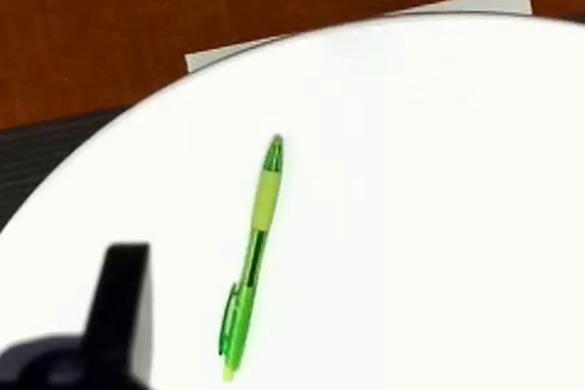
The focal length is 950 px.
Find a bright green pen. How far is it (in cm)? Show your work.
Location: (239, 308)
Opposite edges: (224, 376), (276, 135)
Size in the image = √((276 − 224)² + (376 − 135)²) = 247 px
Physical size ≈ 13.7 cm
Distance = focal length × physical size / size in the image = 950 × 13.7 / 247 = 52.7 cm
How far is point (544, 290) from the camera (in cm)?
49.2
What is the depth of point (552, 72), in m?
0.46
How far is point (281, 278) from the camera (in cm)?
50.6
